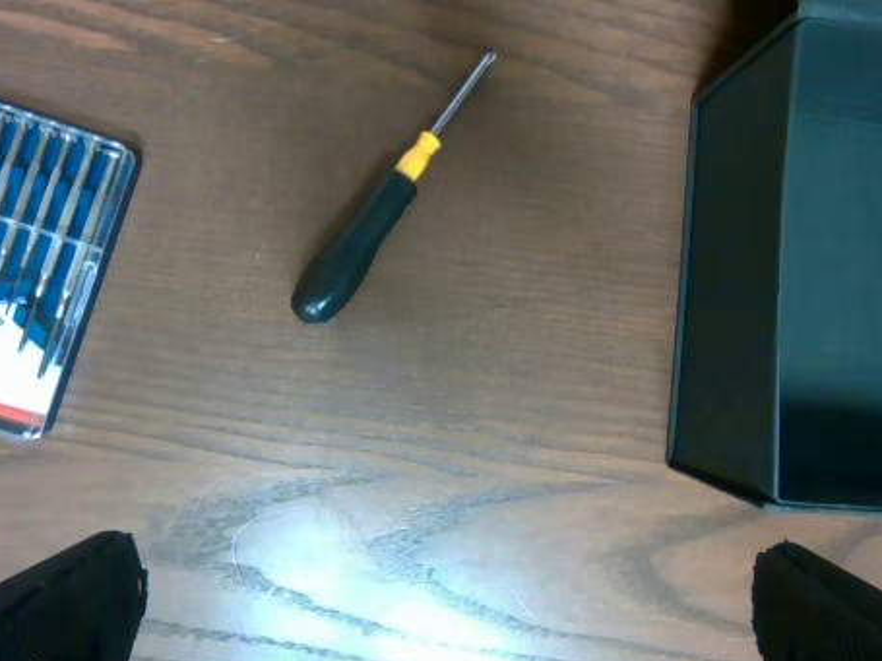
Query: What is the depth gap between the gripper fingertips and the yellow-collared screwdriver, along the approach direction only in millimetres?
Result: 185
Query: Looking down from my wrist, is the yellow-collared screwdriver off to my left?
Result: Yes
